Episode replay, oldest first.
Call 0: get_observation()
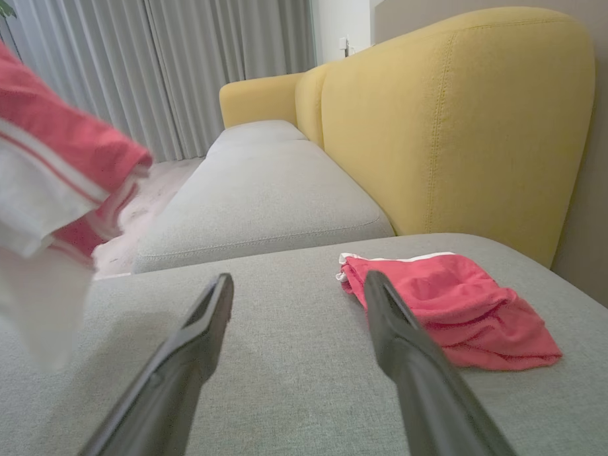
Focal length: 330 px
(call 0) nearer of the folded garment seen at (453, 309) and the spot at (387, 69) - The folded garment seen at (453, 309)
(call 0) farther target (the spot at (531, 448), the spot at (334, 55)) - The spot at (334, 55)
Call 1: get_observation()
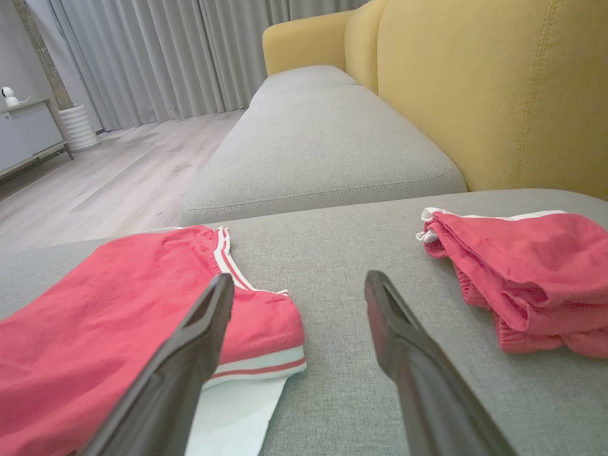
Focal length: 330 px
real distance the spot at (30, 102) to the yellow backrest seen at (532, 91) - 3.06 m
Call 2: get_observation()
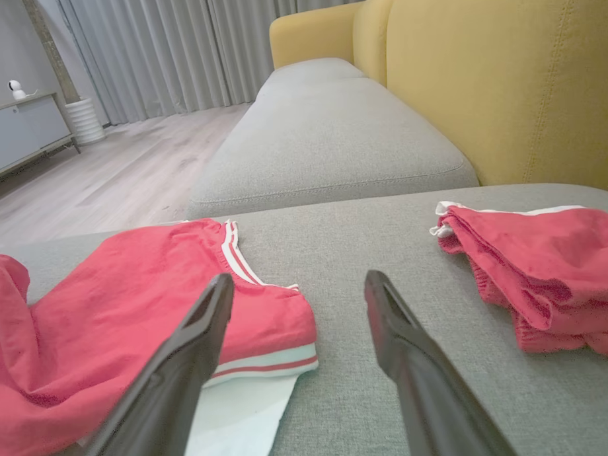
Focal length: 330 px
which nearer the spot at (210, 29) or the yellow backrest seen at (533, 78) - The yellow backrest seen at (533, 78)
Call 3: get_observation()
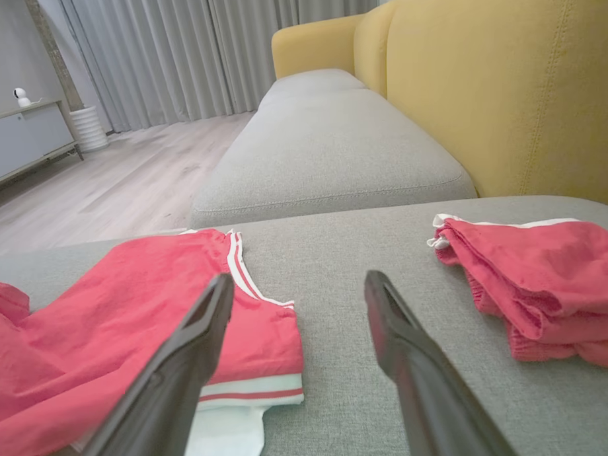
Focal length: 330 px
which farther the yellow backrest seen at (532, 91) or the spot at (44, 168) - The spot at (44, 168)
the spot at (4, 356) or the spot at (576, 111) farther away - The spot at (576, 111)
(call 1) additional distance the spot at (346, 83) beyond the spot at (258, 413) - 1.34 m
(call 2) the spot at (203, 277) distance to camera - 0.29 m
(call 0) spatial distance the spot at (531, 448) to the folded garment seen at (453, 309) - 0.10 m
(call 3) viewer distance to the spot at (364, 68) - 1.87 m
